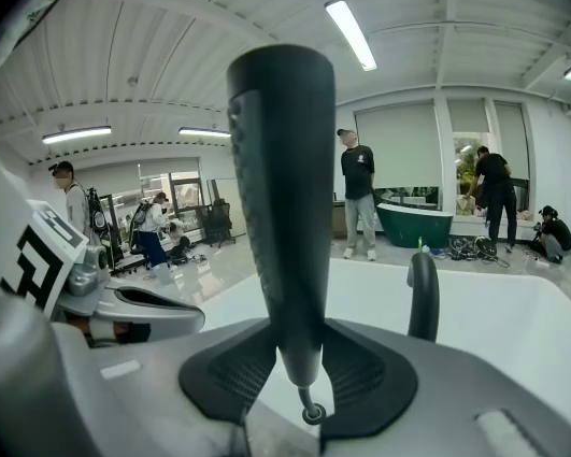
nearer of the surface at [180, 244] and the surface at [195, 271]: The surface at [195, 271]
the surface at [208, 190] vs the surface at [369, 180] farther: The surface at [208, 190]
camera range to the surface at [207, 112]: 2.6m
the surface at [397, 266] depth from viewpoint: 0.6m
